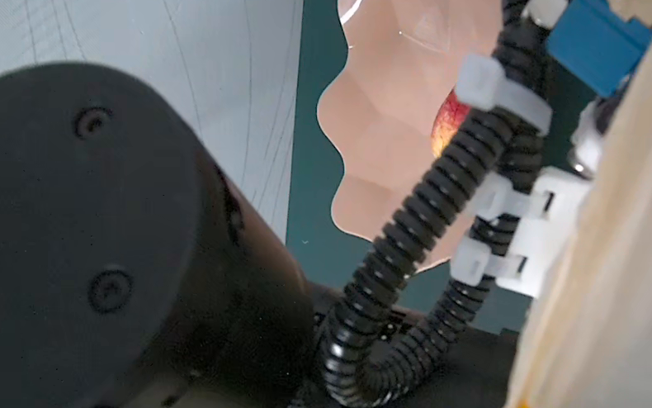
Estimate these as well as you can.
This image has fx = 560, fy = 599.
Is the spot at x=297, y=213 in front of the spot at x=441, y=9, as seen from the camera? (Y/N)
N
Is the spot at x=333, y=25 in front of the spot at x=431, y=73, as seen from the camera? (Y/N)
N
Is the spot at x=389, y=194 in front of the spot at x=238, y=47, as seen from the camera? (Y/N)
Y
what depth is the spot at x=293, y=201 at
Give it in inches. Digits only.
30.3
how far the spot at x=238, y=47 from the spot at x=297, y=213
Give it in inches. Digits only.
8.1
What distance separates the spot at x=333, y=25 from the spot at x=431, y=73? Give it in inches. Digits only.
8.5
